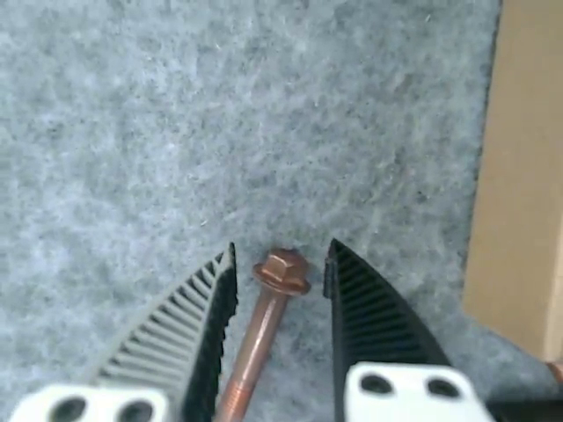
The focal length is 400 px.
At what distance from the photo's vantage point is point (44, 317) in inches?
5.10

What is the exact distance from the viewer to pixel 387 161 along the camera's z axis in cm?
12.8

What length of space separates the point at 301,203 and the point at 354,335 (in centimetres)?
5.0

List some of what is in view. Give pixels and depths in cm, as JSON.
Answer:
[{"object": "coppery hex-head bolt", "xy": [265, 326], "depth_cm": 12.8}]

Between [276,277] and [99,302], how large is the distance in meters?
0.059

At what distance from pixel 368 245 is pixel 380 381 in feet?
0.205

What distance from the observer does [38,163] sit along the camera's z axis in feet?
0.400

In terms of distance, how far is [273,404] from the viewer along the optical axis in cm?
13.8

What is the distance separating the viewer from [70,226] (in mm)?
125

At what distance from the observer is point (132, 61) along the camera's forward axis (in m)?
0.118

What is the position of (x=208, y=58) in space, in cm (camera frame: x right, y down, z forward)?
(-2.1, -4.7, 11.9)

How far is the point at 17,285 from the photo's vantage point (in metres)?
0.128

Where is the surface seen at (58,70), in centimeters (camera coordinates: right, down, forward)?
(-6.6, -4.3, 11.8)

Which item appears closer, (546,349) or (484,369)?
(546,349)

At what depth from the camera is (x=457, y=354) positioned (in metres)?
0.142

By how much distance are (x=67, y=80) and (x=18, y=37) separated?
1.8 centimetres
